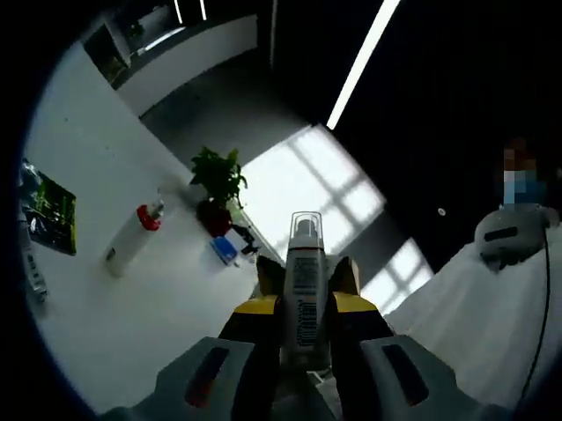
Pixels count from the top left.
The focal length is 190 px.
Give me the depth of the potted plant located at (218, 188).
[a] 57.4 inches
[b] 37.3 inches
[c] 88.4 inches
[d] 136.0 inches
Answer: [b] 37.3 inches
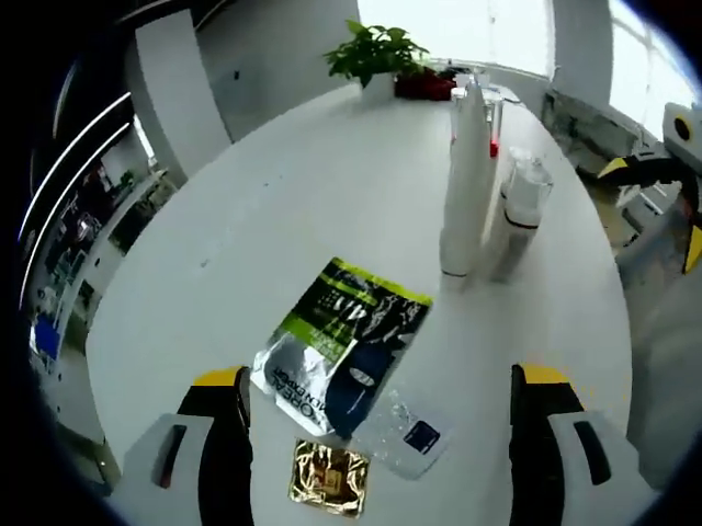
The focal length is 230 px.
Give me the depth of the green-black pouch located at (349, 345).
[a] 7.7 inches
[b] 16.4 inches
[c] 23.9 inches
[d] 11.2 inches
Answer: [a] 7.7 inches
